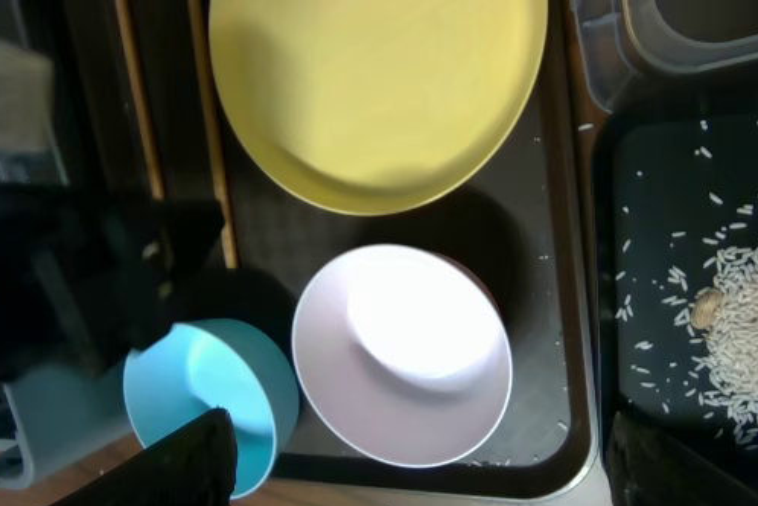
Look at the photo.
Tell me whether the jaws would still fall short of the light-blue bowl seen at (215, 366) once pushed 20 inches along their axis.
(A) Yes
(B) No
B
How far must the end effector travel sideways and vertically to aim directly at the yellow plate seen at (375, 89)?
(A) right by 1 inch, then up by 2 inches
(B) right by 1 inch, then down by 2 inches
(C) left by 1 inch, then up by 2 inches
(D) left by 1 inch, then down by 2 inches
C
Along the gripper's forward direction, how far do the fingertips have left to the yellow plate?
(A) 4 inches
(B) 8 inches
B
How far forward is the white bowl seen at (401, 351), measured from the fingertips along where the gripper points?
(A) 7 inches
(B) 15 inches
A
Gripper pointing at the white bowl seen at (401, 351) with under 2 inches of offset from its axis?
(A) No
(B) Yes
A
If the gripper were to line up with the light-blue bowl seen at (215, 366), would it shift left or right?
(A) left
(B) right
A
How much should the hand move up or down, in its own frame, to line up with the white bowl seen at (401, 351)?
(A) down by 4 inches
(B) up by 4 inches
A
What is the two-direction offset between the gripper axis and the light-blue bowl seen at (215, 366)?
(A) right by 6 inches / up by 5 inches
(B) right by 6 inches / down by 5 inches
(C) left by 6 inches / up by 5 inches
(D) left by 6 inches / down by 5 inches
D
